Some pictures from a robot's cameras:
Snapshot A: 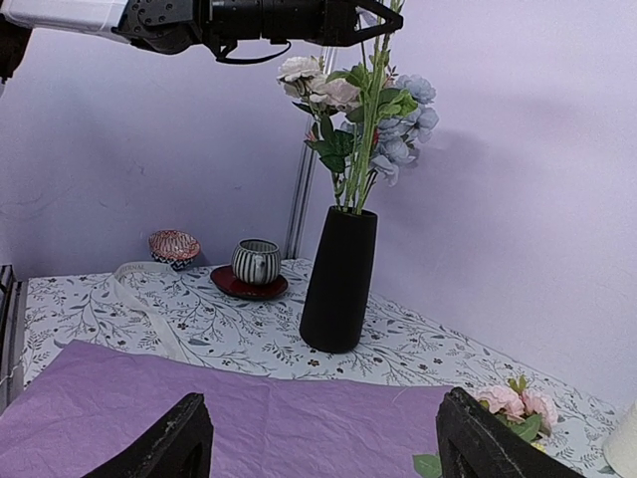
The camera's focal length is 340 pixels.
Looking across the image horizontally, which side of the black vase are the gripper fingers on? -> left
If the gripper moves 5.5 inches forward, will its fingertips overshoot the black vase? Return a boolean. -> false
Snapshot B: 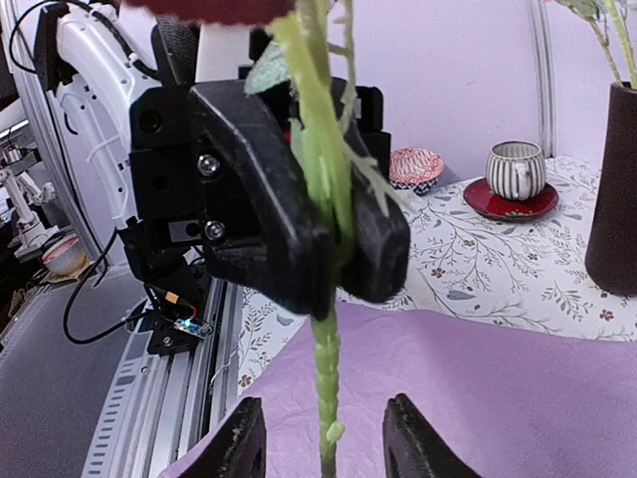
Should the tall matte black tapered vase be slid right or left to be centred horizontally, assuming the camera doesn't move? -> left
